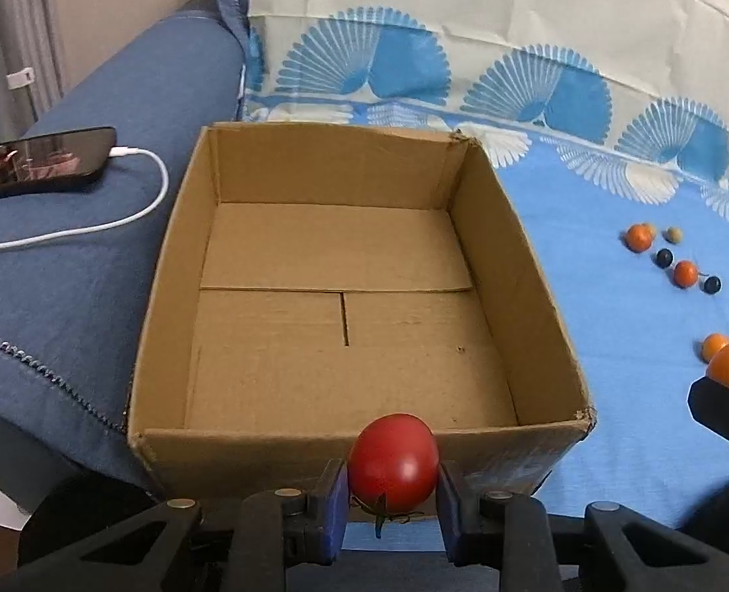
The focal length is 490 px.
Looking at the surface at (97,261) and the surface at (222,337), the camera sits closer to the surface at (97,261).
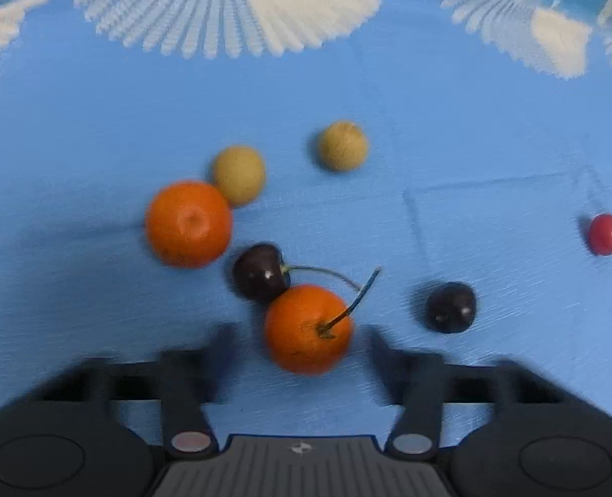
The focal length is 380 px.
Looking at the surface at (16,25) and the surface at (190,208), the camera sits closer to the surface at (190,208).
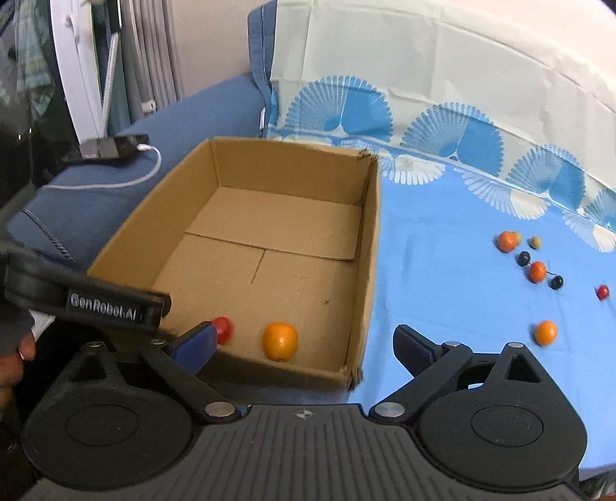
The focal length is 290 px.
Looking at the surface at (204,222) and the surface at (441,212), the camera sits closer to the surface at (204,222).
